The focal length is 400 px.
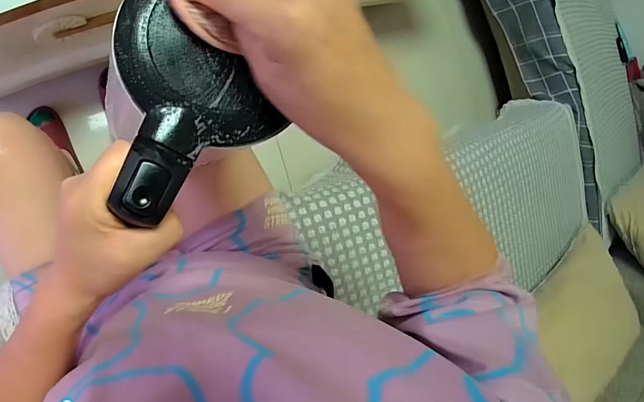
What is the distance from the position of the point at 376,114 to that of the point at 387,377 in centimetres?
15.7

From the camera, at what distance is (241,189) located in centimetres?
47.0

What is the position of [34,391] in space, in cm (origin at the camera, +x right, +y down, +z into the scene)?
(-21.3, 16.0, 22.6)

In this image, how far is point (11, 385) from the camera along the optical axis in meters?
0.22

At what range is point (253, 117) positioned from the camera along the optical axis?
0.756 ft

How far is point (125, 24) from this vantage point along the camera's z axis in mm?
190

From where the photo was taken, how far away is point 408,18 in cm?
103.0

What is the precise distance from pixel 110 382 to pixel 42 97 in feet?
2.42

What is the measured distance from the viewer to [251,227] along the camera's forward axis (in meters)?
0.48

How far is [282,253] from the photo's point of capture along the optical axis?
508mm

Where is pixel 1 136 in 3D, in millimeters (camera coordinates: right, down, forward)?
(-339, -71, 320)

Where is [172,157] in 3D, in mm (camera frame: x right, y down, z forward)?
(-82, -24, 207)

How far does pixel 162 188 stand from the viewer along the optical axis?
0.21 m

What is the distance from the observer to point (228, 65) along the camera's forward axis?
0.719 feet
